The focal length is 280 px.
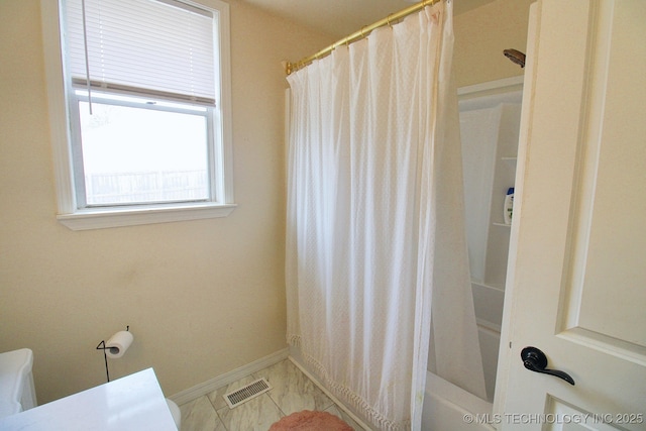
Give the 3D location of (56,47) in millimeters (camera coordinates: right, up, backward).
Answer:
(-1218, 764, -1260)

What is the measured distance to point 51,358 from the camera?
54.1 inches

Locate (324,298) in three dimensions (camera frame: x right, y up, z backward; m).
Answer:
(0.01, -0.51, -1.71)

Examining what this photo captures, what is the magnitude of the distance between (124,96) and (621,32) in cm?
195

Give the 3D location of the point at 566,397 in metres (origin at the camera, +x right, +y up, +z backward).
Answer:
(0.68, -0.50, -0.77)

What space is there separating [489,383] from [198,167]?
230cm

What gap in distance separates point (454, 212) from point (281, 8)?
1.65m

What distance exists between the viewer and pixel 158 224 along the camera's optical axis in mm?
1593

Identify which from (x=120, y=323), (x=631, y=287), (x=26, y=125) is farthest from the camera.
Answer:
(x=120, y=323)

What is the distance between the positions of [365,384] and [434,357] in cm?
38

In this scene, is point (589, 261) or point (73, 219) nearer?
point (589, 261)

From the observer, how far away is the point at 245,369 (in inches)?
78.8

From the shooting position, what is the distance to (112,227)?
57.4 inches

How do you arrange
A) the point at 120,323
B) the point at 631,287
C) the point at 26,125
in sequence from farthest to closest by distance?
the point at 120,323 > the point at 26,125 > the point at 631,287

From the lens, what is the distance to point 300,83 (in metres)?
1.77

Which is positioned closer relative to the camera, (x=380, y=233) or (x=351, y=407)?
(x=380, y=233)

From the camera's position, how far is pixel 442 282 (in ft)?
4.17

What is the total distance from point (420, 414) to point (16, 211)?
1.99 metres

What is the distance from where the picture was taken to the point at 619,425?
0.69 metres

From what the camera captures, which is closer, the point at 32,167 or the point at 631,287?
the point at 631,287

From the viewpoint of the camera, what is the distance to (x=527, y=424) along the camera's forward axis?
850 mm

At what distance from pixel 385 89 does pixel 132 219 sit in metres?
1.47

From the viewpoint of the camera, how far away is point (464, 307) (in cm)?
127
